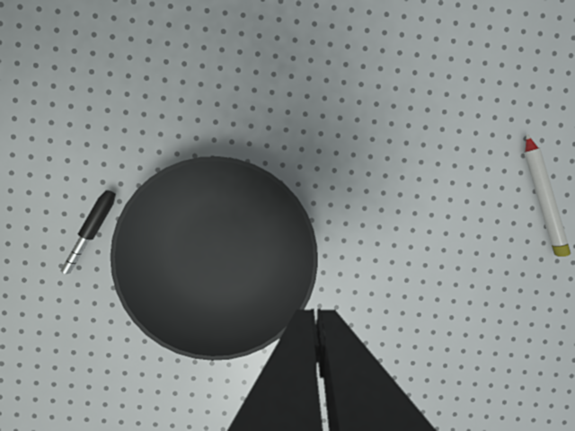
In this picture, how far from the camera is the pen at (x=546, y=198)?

205 millimetres

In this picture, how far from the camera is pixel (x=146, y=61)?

199 millimetres

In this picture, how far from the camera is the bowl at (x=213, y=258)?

204 millimetres

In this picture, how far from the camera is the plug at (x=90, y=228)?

195 millimetres

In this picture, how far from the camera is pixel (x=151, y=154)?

203 millimetres

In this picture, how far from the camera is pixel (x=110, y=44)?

198 millimetres

